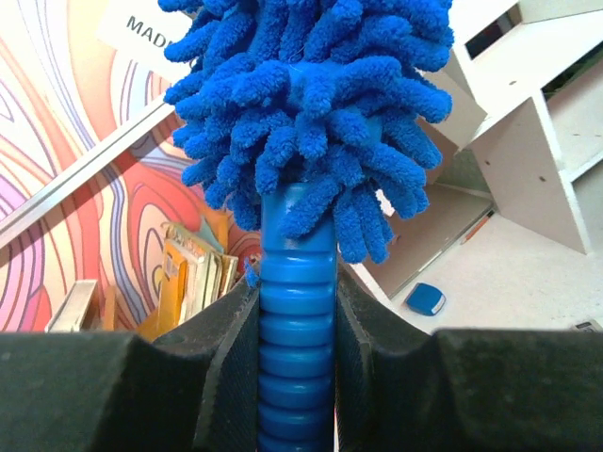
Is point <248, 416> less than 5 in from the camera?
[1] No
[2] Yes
2

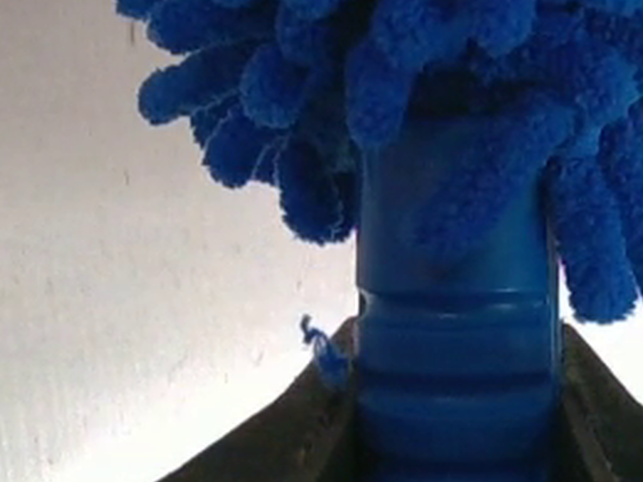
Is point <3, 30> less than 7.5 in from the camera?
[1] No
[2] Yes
1

